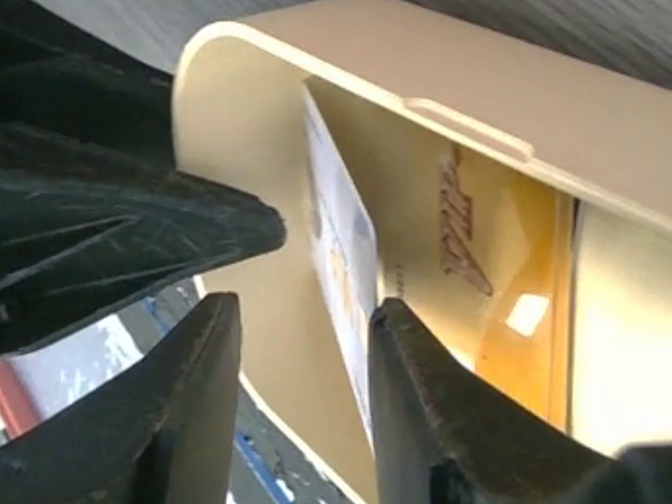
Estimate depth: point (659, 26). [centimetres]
Close to 13.8 cm.
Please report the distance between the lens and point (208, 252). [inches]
It's roughly 8.1 in from the lens.
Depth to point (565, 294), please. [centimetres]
Estimated at 16.8 cm.
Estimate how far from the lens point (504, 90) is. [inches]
Looks like 5.3 in.
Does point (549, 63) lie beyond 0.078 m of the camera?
yes
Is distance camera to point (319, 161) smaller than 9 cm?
no
